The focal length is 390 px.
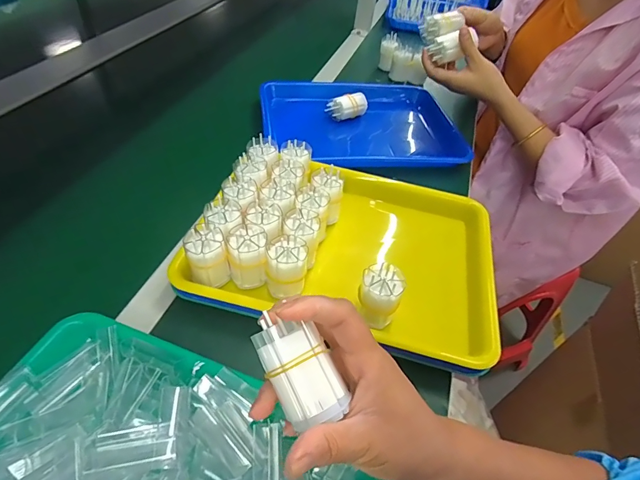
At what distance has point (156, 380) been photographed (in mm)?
339

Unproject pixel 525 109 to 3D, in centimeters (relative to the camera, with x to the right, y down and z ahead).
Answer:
(31.1, -19.8, 59.5)

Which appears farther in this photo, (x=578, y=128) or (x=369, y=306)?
(x=578, y=128)

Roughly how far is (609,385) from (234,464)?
1.895 ft

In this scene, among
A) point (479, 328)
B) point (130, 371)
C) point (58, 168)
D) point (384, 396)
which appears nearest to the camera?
point (384, 396)

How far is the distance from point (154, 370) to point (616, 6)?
28.32 inches

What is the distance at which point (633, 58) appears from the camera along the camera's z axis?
514 mm

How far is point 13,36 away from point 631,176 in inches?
75.02

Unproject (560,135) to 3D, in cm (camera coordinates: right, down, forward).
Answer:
(34.9, -15.1, 57.0)

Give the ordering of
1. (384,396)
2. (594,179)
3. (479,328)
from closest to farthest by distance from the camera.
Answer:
(384,396) → (479,328) → (594,179)

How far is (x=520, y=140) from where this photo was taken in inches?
24.07

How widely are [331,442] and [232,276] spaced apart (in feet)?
0.81

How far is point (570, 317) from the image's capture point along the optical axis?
52.87 inches

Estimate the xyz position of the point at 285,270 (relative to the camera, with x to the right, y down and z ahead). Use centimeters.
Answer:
(-3.3, 3.0, 38.0)

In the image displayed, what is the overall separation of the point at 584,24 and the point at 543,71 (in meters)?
0.08

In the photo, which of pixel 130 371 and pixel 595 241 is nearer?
pixel 130 371

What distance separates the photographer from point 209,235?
38.4 centimetres

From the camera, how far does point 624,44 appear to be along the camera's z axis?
0.52 m

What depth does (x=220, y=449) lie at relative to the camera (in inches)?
11.40

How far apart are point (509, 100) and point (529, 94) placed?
42 millimetres

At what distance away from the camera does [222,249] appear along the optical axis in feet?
1.27

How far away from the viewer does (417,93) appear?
76.0 centimetres
